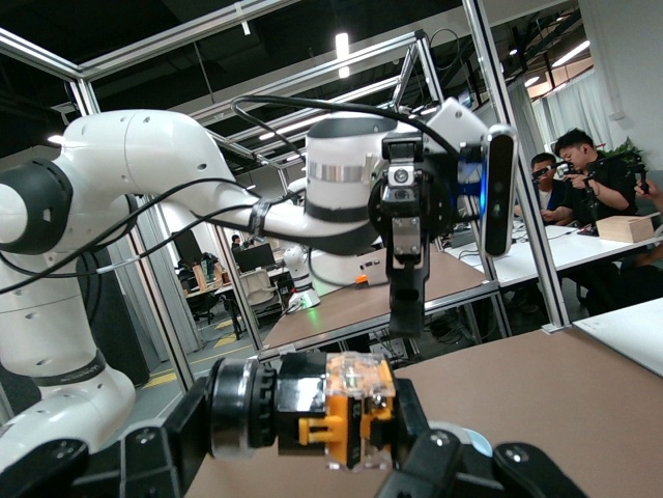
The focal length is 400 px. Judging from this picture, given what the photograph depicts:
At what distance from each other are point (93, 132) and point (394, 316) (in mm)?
418

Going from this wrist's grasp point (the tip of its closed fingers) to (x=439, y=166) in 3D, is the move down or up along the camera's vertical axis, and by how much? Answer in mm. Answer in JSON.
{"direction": "up", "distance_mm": 123}

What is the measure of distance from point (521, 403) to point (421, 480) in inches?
37.32

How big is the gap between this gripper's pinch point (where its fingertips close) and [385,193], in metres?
0.168

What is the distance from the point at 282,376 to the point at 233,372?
0.017 meters

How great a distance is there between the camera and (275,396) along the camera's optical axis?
0.449ft

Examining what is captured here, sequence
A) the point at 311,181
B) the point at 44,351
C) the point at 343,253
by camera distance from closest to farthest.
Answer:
1. the point at 311,181
2. the point at 343,253
3. the point at 44,351

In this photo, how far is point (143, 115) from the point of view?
474 mm

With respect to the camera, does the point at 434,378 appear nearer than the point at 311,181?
No

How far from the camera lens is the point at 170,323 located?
4.170ft

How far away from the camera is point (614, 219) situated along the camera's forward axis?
194.8 cm

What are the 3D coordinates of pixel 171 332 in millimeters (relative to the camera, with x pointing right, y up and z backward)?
(-517, -260, -1270)

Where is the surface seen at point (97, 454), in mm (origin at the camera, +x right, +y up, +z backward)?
(-66, -57, -111)

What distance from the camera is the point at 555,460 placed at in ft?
2.311

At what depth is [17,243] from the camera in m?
0.461

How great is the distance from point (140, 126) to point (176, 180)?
3.06 inches

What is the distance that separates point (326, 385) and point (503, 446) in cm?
5.5

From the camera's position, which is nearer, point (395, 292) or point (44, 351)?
point (395, 292)

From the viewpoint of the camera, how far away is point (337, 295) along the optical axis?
2.802m

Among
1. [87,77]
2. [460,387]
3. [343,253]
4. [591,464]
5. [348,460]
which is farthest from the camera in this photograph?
[87,77]

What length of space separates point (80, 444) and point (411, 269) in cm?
25.0

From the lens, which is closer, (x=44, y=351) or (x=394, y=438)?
(x=394, y=438)

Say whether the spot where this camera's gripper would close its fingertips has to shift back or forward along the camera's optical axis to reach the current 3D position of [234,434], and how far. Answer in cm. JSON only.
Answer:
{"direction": "back", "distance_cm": 3.2}

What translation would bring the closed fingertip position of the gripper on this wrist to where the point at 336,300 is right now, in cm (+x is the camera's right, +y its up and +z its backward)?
(2.4, -26.5, -246.7)

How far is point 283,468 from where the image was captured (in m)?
0.944

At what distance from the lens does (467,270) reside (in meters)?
2.280

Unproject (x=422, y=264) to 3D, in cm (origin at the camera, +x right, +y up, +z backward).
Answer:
(7.0, -1.1, -32.0)
